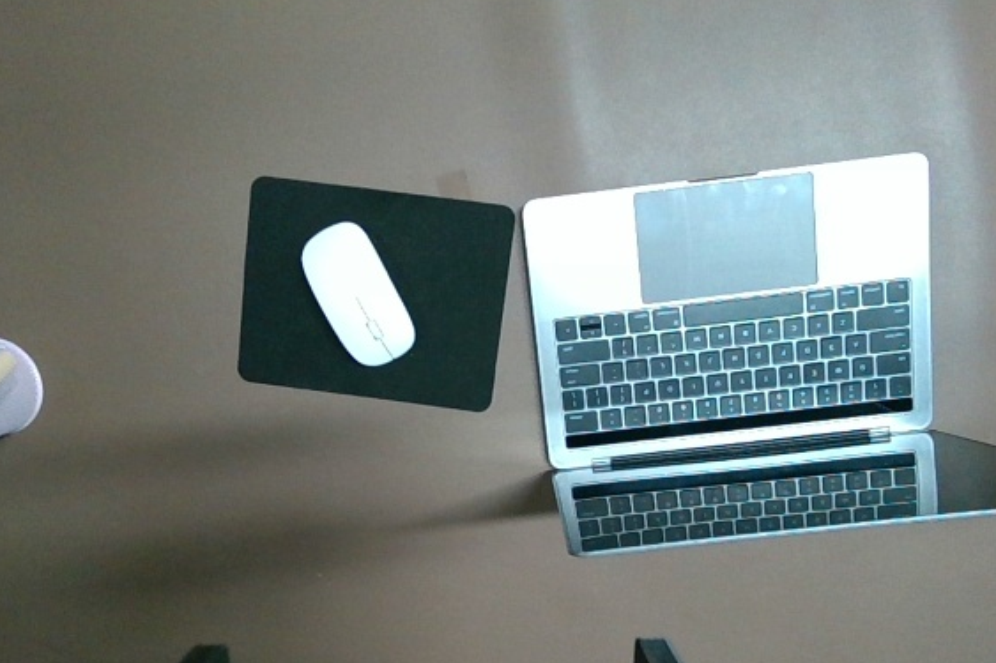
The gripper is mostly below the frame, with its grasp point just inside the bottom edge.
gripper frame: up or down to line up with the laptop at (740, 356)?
Up.

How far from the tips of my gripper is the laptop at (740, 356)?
About 0.434 m.

